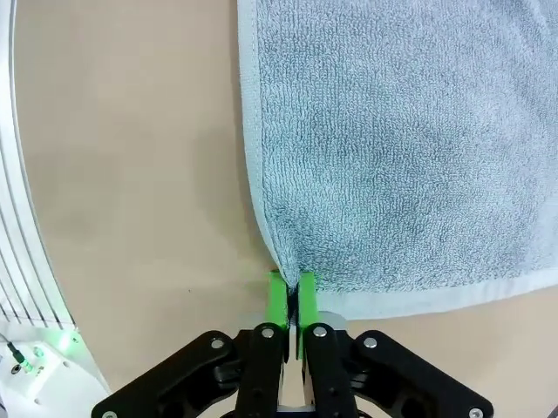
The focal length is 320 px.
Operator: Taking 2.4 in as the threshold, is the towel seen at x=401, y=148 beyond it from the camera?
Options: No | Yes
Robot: Yes
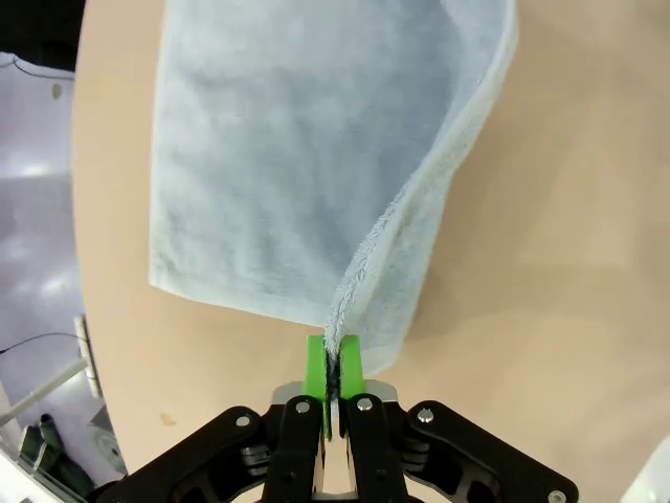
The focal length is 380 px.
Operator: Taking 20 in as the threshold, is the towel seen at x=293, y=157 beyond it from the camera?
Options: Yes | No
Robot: No
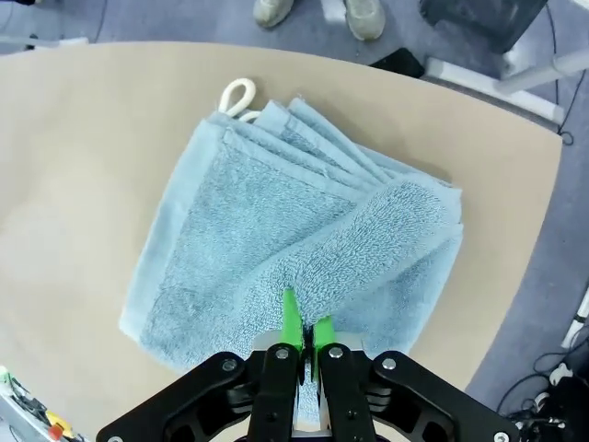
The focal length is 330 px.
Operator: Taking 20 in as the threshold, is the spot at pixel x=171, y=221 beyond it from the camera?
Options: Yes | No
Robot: No
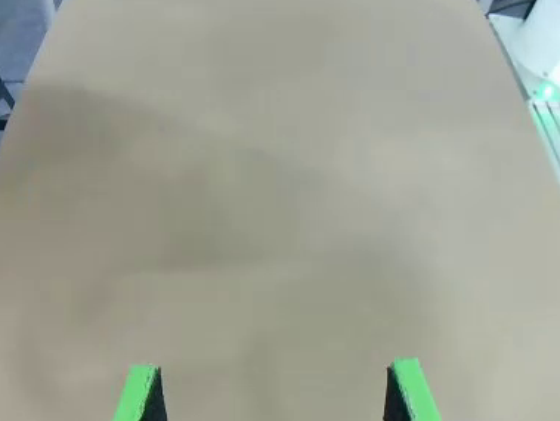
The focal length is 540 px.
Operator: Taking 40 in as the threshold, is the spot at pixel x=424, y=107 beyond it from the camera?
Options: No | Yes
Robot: No
